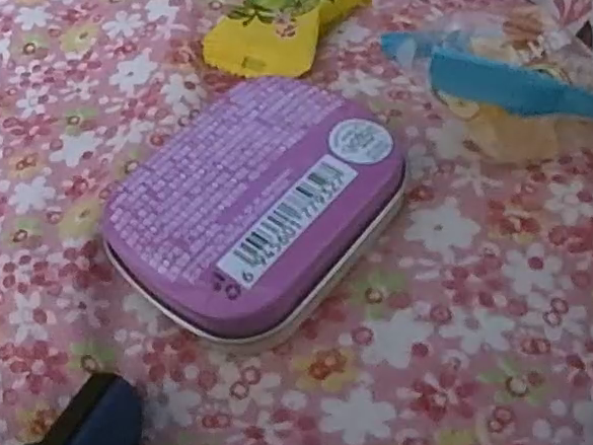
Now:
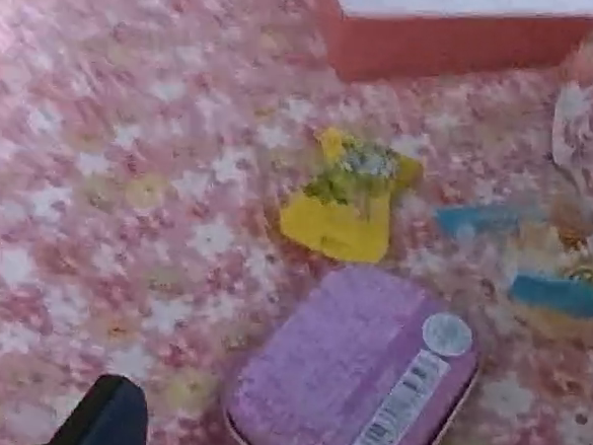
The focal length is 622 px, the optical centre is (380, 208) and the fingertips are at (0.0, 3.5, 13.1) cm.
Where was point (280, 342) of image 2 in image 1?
[168, 152]
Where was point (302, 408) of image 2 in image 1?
[175, 216]
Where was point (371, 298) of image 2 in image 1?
[278, 105]
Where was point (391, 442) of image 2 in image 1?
[271, 255]
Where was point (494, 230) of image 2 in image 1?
[438, 42]
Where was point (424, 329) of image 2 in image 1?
[332, 135]
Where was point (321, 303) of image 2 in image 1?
[221, 111]
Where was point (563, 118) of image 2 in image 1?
out of view
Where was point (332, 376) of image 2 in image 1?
[216, 183]
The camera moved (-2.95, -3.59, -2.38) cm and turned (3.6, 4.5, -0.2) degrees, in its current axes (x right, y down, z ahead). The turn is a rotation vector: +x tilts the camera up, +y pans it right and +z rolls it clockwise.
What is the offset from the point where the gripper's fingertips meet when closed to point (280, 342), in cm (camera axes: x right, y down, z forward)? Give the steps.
Same point in image 1: (168, 152)
Lens distortion: small
Corrected for the turn = (168, 152) rotated by (-3.6, -4.5, 0.2) degrees = (113, 189)
Disparity in x = 113 - 280 = -167 px
Pixels from centre = 113 - 380 = -267 px
Depth = (focal length · move right - pixels from centre · move ahead) / disparity = (622 · (-2.95) - (-267) · (-2.38)) / (-167) = (-1834.9 - 635.46) / (-167) = -2470.36 / (-167) = 14.8 cm
Right of the camera = (x - centre x) · depth / focal length = (280 - 380) · 14.8 / 622 = -2.4 cm
Down from the camera = (y - centre y) · depth / focal length = (342 - 208) · 14.8 / 622 = 3.2 cm
Offset = (right, down, depth) - fingertips = (-2.4, 3.2, 14.8) - (0.0, 3.5, 13.1) = (-2.4, -0.3, 1.7) cm
Would closing now pinch that exact spot? no
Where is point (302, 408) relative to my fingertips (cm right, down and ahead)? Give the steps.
Same point in image 1: (175, 216)
Lens distortion: small
Corrected for the turn = (175, 216) rotated by (-3.6, -4.5, 0.2) degrees = (119, 255)
Disparity in x = 119 - 302 = -183 px
Pixels from centre = 119 - 380 = -261 px
Depth = (focal length · move right - pixels from centre · move ahead) / disparity = (622 · (-2.95) - (-261) · (-2.38)) / (-183) = (-1834.9 - 621.18) / (-183) = -2456.08 / (-183) = 13.4 cm
Right of the camera ≈ -1.7 cm
Down from the camera ≈ 4.5 cm
Offset = (right, down, depth) - fingertips = (-1.7, 4.5, 13.4) - (0.0, 3.5, 13.1) = (-1.7, 1.0, 0.3) cm
Would closing now pinch that exact spot? maybe
